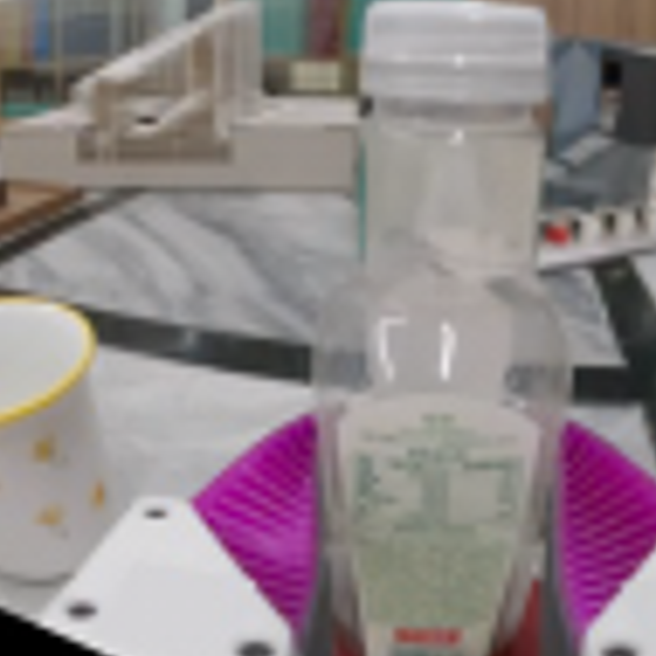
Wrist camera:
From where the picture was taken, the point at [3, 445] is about 18.0 cm away.
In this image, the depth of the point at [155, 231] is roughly 64.0 cm.
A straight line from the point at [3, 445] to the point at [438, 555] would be 14.1 cm long.
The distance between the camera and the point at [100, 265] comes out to 54.9 cm.
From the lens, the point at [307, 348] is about 41.4 cm away.
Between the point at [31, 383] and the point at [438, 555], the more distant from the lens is the point at [31, 383].
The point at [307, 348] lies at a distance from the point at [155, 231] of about 30.8 cm.
